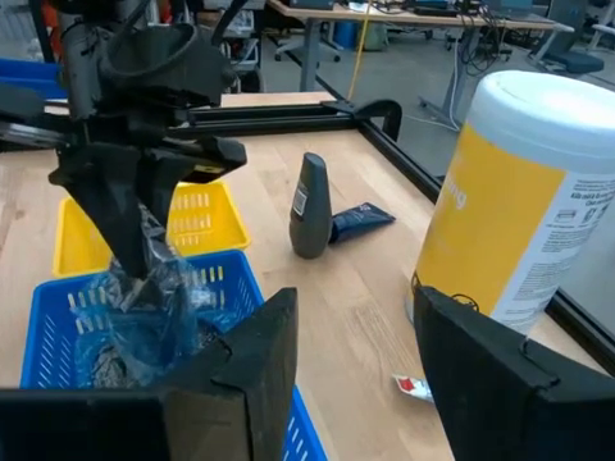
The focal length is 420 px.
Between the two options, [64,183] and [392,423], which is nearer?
[64,183]

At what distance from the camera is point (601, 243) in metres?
2.114

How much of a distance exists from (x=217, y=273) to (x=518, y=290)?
0.232 metres

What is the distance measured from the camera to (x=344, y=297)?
15.60 inches

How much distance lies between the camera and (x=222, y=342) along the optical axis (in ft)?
0.240

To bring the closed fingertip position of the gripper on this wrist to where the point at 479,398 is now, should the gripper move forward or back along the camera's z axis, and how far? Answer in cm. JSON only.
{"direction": "back", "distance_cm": 3.8}

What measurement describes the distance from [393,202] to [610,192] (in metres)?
0.299

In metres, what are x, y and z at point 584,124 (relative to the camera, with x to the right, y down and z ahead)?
(0.155, -0.059, 0.228)

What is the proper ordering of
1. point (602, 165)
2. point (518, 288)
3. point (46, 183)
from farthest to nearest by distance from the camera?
point (46, 183) → point (518, 288) → point (602, 165)

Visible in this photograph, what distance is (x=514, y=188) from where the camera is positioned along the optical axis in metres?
0.257

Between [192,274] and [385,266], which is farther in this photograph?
[385,266]

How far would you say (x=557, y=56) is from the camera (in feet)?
11.430

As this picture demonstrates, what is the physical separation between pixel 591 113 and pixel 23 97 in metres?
0.312

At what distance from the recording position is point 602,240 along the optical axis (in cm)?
213.6

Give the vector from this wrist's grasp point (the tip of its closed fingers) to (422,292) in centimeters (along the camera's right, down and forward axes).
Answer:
(1.6, -0.4, -0.7)

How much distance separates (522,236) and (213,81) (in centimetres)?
21.8

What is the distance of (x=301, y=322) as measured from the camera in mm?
368

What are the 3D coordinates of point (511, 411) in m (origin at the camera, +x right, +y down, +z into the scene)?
(0.031, 0.027, 0.062)

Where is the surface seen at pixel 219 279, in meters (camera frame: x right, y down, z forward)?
(-0.073, 0.041, 0.348)

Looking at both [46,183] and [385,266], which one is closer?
[385,266]

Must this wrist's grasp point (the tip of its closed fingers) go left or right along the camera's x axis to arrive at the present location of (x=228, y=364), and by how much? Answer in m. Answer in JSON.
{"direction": "left", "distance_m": 0.025}

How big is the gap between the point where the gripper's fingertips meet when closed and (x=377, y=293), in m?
0.305

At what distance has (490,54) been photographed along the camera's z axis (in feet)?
10.152

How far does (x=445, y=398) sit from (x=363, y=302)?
31.1 cm

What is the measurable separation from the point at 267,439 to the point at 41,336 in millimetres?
257

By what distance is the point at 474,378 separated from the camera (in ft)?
0.239

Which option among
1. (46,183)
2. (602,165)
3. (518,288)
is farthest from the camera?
(46,183)
